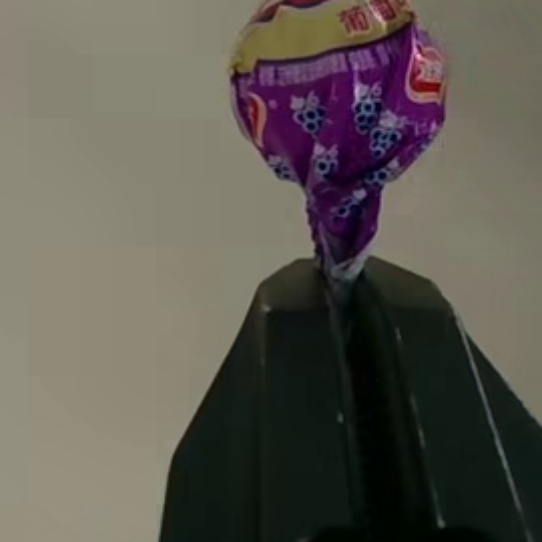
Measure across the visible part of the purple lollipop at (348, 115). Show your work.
True span ≈ 2.3 cm
Endpoints: (268, 163), (442, 59)
Span in the image = √((442 − 268)² + (163 − 59)²) = 203 px
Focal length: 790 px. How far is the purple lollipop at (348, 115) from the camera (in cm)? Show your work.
Distance = focal length × true span / span in the image = 790 × 2.3 / 203 = 9.0 cm
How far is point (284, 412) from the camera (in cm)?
6.6
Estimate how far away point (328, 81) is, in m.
0.087
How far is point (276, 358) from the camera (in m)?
0.072
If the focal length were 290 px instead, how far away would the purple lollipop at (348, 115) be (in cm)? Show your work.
Distance = focal length × true span / span in the image = 290 × 2.3 / 203 = 3.3 cm
